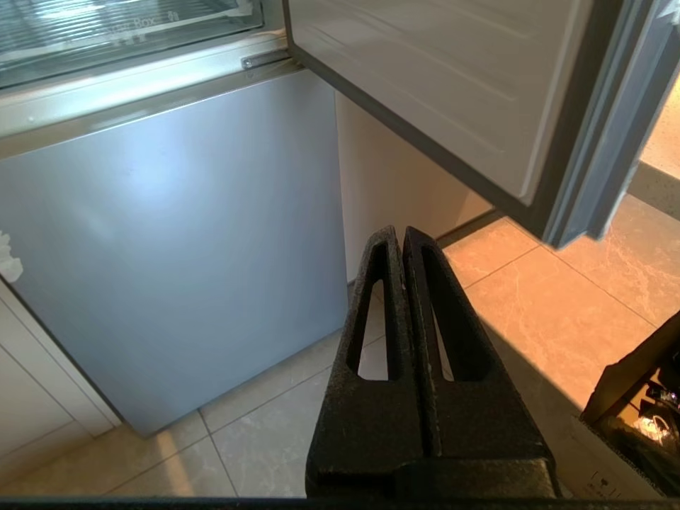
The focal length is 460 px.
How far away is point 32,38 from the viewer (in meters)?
0.677

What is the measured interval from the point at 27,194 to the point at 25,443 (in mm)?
687

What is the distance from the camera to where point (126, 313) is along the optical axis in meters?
0.891

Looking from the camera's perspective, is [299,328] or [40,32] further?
[299,328]

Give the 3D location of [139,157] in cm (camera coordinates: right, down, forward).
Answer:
(-31.1, -15.2, 73.3)

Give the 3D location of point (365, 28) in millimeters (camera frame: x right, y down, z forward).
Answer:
(33, -289, 587)

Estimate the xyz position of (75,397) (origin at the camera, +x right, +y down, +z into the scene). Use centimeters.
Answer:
(-59.2, 32.0, 105.9)

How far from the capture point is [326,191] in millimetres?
990

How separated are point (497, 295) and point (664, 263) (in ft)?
1.883

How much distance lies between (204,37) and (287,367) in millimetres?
842

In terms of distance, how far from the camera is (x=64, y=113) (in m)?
0.701

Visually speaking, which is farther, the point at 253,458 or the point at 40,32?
the point at 253,458

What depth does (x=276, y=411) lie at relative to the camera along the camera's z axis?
1.190m

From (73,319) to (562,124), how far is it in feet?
2.742

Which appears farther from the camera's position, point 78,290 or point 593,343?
point 593,343

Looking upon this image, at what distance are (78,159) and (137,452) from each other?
77.7 cm

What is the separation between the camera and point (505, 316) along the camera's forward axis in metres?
1.347

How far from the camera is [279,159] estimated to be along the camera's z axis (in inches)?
34.51

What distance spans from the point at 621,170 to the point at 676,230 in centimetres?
146.1

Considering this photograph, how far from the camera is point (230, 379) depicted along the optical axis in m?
1.181

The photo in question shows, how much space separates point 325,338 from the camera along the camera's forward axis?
1.334 m
